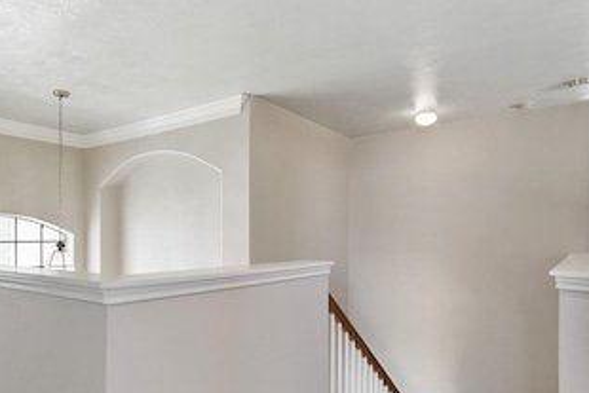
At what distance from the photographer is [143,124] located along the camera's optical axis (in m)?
4.52

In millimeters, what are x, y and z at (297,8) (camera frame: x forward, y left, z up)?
(2433, 23, 948)

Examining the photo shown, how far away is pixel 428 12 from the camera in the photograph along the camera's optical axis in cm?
258

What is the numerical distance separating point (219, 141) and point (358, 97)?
1.23 metres

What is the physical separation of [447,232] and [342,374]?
91.7 inches

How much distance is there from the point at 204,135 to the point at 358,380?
2439 mm

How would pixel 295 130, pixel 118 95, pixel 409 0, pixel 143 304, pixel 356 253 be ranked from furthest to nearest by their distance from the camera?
pixel 356 253 > pixel 295 130 > pixel 118 95 > pixel 409 0 > pixel 143 304

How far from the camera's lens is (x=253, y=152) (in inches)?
149

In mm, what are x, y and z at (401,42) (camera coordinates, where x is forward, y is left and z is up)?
(2946, -598, 904)

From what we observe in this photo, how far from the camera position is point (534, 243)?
455 cm

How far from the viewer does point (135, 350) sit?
51.3 inches

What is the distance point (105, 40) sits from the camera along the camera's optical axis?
2666 mm

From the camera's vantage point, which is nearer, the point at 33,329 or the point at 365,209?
the point at 33,329

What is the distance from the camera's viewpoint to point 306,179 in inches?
180

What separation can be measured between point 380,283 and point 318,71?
270 centimetres

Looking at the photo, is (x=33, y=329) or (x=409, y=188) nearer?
(x=33, y=329)

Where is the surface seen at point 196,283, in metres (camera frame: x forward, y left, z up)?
(1.54, 0.37, -0.32)

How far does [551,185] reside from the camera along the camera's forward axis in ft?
14.9

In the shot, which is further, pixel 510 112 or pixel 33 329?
pixel 510 112

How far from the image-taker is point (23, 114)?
414cm

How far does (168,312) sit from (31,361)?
53 cm

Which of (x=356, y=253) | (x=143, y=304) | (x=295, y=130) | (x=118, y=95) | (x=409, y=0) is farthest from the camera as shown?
(x=356, y=253)

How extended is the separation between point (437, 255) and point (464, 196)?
0.65m
